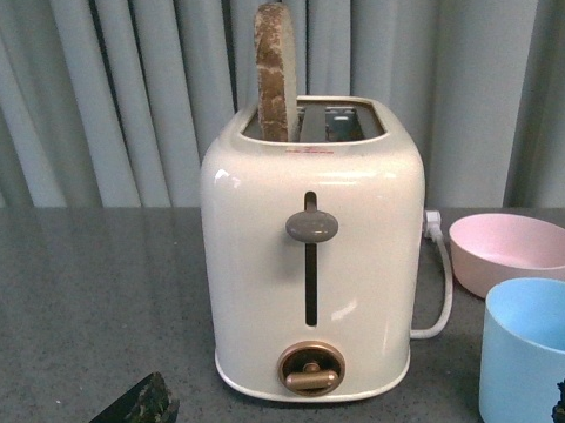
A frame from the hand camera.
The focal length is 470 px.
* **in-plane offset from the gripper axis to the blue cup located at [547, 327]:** right 13.9 cm, then down 10.4 cm
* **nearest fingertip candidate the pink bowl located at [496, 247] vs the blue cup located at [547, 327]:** blue cup
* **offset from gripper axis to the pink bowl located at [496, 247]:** right 18.0 cm, then down 14.3 cm
